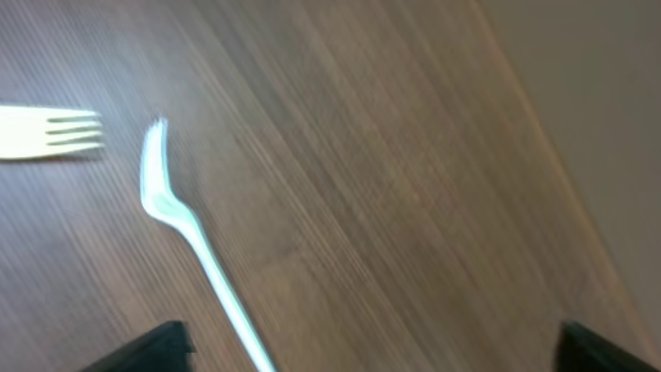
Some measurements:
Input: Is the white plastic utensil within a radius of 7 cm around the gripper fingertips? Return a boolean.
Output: False
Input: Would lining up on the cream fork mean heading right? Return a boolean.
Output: False
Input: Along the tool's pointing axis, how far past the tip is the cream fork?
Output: 12.4 cm
